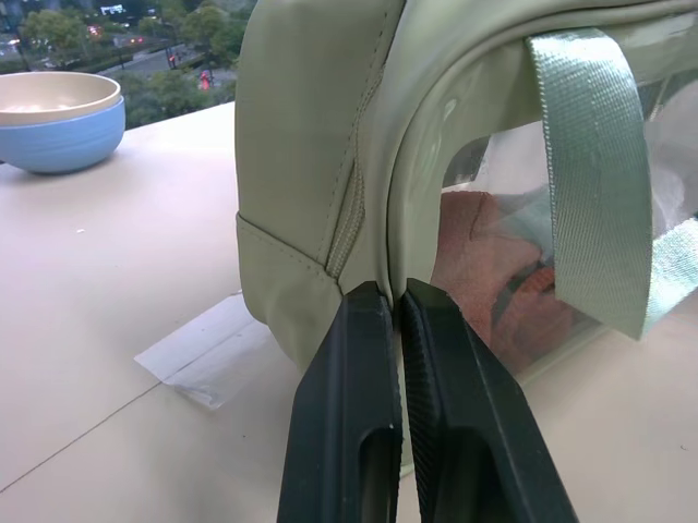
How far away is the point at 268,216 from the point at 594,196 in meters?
0.100

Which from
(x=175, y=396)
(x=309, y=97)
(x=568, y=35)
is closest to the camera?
(x=568, y=35)

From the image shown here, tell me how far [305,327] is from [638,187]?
0.348ft

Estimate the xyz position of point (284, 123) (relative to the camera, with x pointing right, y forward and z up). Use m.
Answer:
(-0.019, 0.129, 0.043)

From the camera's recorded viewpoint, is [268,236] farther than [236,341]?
No

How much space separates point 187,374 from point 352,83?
163mm

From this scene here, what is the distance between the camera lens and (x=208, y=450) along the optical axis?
174 mm

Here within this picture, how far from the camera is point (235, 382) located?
20.2 centimetres

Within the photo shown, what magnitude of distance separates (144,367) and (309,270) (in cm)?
12.6

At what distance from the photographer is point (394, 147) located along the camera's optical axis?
0.269 feet

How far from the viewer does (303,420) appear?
2.48 inches

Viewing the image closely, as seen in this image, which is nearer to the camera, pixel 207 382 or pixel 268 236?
pixel 268 236

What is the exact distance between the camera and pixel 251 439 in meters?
0.178

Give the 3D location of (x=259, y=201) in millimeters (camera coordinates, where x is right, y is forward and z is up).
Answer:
(-32, 153, 23)

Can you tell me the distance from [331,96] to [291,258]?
56mm

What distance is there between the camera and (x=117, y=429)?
0.604ft

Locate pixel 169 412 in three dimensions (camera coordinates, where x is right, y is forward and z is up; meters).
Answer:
(-0.080, 0.191, -0.066)

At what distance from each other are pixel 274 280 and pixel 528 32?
0.110 metres

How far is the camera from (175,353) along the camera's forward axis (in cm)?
22.0

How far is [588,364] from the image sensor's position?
186mm

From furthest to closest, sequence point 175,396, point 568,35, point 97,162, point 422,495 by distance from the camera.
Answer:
point 97,162 > point 175,396 > point 568,35 > point 422,495

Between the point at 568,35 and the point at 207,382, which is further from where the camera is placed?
the point at 207,382

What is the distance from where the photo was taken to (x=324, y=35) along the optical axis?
11.0cm
